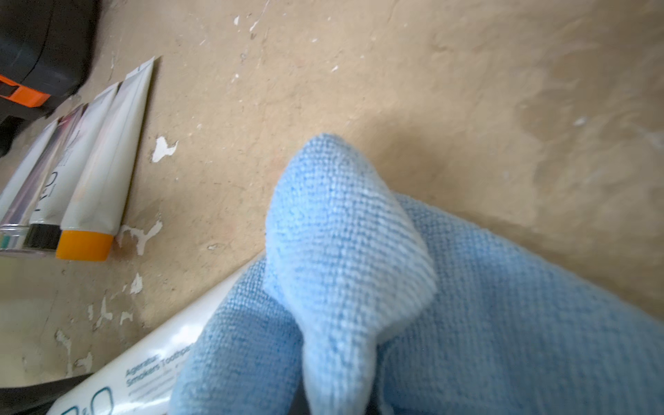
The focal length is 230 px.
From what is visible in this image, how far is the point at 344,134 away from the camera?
12.0cm

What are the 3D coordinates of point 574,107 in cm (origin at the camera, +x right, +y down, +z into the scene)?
(8.8, -3.4, 8.4)

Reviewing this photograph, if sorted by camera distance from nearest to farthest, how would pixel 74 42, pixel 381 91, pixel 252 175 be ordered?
pixel 381 91
pixel 252 175
pixel 74 42

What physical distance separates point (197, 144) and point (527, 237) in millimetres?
196

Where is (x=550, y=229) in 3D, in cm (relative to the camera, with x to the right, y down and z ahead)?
(7.6, 0.7, 8.0)

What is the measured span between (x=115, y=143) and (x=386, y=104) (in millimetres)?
213

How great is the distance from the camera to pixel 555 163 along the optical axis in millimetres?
83

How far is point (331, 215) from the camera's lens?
6.5cm

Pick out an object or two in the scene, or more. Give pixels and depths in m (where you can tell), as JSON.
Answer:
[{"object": "tube", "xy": [143, 370], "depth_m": 0.112}, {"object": "cloth", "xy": [359, 269]}]

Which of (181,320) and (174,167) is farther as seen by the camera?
(174,167)

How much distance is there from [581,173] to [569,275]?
36mm

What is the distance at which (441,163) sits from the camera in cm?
9.9

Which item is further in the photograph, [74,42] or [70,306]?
[74,42]

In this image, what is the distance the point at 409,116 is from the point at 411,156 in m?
0.02

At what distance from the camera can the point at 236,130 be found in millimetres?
155

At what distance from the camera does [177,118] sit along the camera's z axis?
0.19 m

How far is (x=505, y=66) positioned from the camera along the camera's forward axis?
9.5cm

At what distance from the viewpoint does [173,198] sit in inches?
6.70
